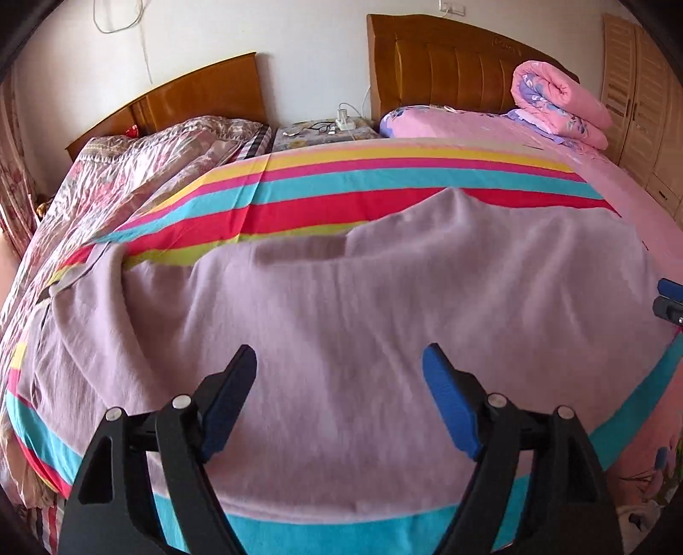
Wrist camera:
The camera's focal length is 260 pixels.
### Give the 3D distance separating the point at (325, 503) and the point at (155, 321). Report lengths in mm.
I'd say 221 mm.

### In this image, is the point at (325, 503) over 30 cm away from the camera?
No.

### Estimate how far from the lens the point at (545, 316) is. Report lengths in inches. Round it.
Looks like 7 in.

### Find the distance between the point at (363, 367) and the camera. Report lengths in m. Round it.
It's 0.18 m away.

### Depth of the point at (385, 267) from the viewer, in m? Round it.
Looks like 0.24 m.

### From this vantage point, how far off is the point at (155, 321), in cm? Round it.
21 cm from the camera.

